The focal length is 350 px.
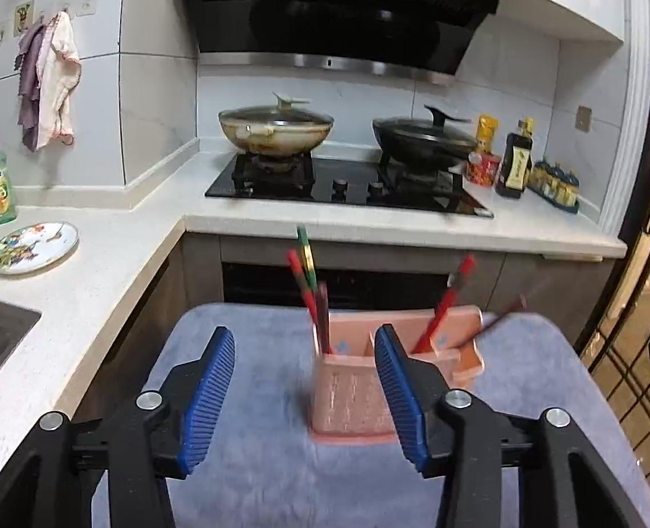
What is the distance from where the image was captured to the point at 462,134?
0.909 metres

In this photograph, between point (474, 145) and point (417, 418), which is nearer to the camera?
point (417, 418)

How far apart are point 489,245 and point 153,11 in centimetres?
101.7

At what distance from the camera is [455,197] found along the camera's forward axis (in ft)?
3.122

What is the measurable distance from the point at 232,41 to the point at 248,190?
55.4cm

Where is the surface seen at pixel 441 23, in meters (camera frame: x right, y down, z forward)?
(0.384, -0.745, 0.871)

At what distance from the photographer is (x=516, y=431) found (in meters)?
0.072

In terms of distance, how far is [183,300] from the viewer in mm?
792

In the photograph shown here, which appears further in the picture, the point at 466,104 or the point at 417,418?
the point at 466,104

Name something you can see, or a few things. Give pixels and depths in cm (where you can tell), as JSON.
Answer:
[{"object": "grey-blue mat", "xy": [256, 490], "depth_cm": 30.9}, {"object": "pink utensil holder", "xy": [350, 397], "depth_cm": 33.1}, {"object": "white counter", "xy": [101, 258], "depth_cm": 52.6}, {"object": "black hob", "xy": [347, 187], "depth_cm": 87.6}, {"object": "green soap bottle", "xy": [0, 183]}, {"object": "patterned plate", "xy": [34, 246], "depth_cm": 50.5}]

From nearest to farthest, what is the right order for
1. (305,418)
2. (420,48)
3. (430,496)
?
(430,496), (305,418), (420,48)

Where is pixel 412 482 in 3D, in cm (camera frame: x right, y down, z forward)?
(10.0, 24.4, 32.8)

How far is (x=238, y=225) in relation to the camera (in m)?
0.736

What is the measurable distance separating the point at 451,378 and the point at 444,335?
0.201 ft

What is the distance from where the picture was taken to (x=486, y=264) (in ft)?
2.760

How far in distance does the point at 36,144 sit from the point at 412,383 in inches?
35.59

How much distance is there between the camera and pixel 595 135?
945 millimetres

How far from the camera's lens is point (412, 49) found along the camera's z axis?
97.7 cm
